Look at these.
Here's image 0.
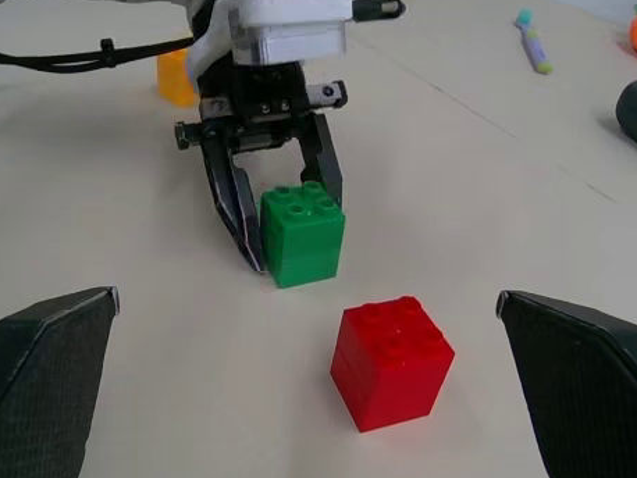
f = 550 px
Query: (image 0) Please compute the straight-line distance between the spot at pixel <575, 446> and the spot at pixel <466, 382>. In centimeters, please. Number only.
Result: 4.6
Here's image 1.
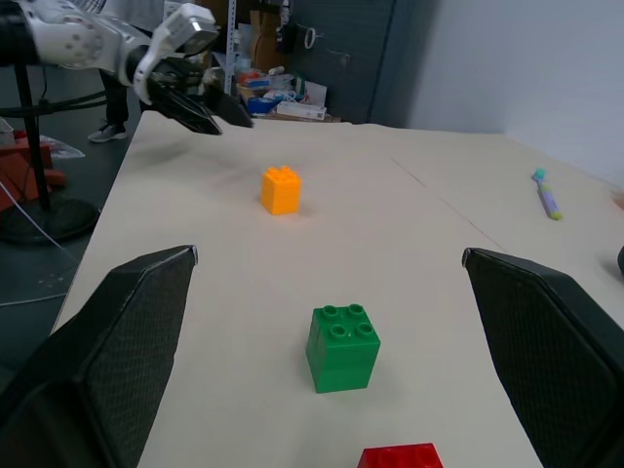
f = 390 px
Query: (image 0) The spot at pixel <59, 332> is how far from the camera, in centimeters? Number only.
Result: 6.5
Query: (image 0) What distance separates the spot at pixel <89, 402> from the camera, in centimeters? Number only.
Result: 7.3
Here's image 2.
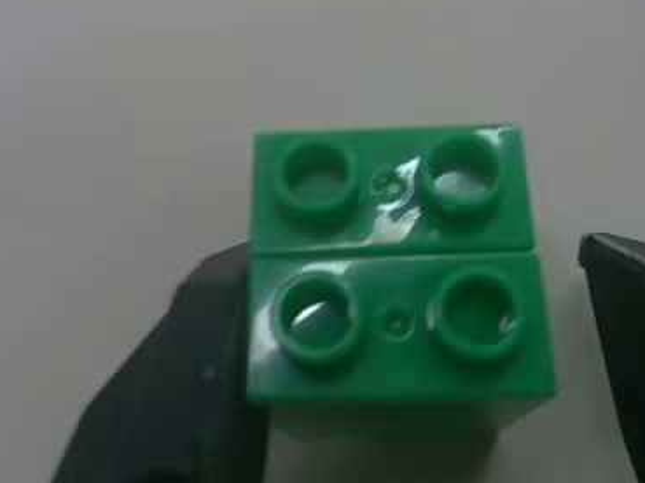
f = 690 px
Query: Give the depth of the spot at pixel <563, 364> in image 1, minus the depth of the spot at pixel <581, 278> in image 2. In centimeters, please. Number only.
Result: -3.6
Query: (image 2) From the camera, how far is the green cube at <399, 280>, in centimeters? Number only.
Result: 7.7
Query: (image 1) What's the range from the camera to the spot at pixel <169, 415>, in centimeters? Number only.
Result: 8.9
